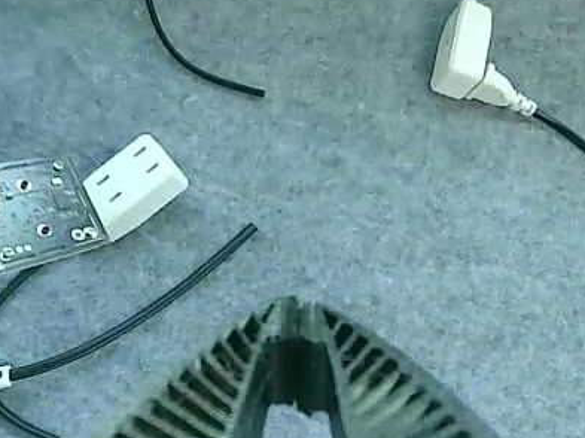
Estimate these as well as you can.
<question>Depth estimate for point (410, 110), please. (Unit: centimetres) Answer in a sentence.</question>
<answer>Point (410, 110) has a depth from the camera of 37.4 cm.</answer>
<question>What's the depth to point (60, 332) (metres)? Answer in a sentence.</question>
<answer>In camera coordinates, point (60, 332) has a depth of 0.327 m.</answer>
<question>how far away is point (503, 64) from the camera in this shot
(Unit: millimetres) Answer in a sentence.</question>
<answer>The depth of point (503, 64) is 388 mm.</answer>
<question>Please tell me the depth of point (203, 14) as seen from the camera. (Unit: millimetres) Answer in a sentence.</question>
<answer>Point (203, 14) has a depth from the camera of 384 mm.</answer>
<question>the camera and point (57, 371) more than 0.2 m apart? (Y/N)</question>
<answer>Y.</answer>
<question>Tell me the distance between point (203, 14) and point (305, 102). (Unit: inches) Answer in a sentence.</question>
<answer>Taking depth into account, point (203, 14) and point (305, 102) are 3.1 in apart.</answer>
